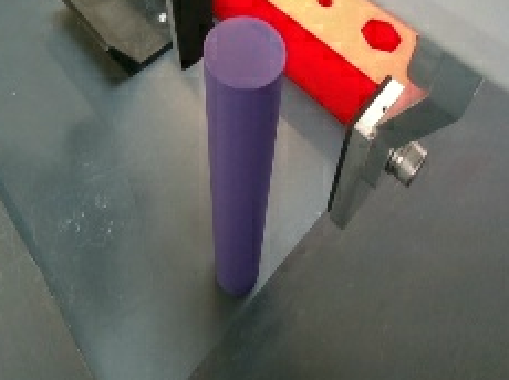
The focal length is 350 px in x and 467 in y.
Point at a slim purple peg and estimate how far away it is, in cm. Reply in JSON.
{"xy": [244, 56], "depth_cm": 13.4}
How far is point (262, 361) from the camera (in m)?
0.185
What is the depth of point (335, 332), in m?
0.171
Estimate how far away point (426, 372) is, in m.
0.130
